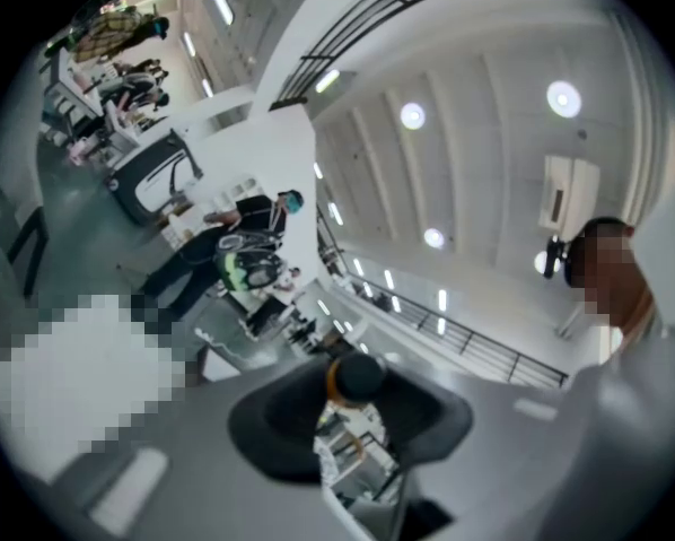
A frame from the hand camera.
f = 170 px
the depth at the surface at <294, 227>? Reply in plain English. -> The depth at the surface at <294, 227> is 3.82 meters.
Of the surface at <432, 188> and the surface at <238, 310>, which sits deeper in the scene? Reply in plain English. -> Between the surface at <432, 188> and the surface at <238, 310>, the object deeper in the scene is the surface at <432, 188>.
Depth reading at the surface at <349, 145>? Reply in plain English. -> Along the camera's viewing axis, the surface at <349, 145> is 5.72 meters out.
distance the surface at <294, 227> and the surface at <432, 188>
Reply in plain English. -> Going straight from the surface at <294, 227> to the surface at <432, 188> covers 4.40 meters.
The surface at <286, 138> — depth? Reply in plain English. -> In camera coordinates, the surface at <286, 138> has a depth of 3.06 meters.
The surface at <239, 211> — depth? Reply in plain English. -> The distance between the camera and the surface at <239, 211> comes out to 1.12 meters.
